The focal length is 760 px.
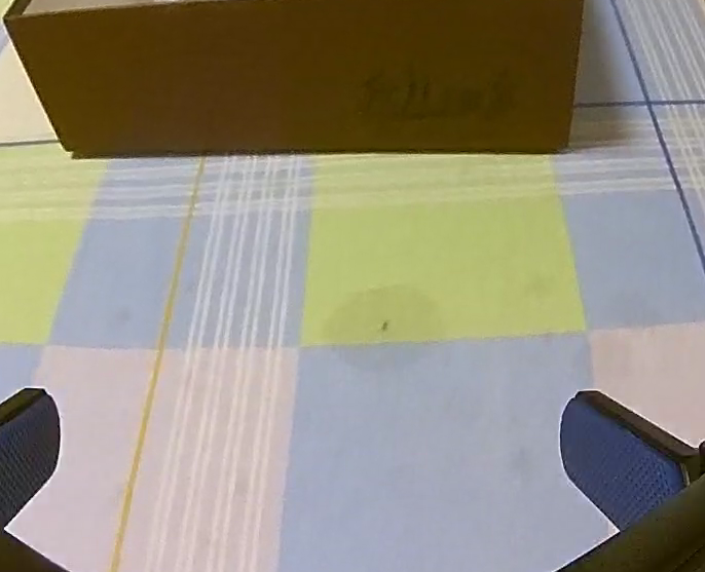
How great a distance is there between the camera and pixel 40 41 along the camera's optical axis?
1.399ft

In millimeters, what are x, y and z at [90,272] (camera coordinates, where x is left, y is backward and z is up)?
(158, -446, 6)

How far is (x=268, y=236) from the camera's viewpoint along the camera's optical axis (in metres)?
0.449

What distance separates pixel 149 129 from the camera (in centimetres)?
48.2

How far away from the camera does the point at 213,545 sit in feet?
1.105

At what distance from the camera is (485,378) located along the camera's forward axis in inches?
14.86

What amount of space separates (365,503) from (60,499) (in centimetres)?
15.1

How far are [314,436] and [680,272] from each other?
21.7cm

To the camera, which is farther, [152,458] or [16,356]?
[16,356]

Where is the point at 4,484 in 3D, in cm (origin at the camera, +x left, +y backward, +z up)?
(5.2, -10.5, -3.1)

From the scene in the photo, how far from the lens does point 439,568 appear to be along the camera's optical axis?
0.322 metres

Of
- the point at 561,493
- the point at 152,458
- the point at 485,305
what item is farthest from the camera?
the point at 485,305

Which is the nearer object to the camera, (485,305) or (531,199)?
(485,305)

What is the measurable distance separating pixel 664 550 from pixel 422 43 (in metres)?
0.372

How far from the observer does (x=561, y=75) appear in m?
0.415

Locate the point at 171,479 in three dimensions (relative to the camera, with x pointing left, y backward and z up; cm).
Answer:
(8.7, -35.9, -9.5)

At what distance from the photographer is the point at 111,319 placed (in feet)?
1.387

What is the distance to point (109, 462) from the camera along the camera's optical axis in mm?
366

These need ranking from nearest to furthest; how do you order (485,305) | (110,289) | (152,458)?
(152,458) < (485,305) < (110,289)

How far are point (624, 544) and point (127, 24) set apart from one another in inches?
16.32

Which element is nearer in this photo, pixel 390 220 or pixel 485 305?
pixel 485 305

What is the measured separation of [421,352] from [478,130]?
5.86 inches

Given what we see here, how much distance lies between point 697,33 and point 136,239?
0.434 metres
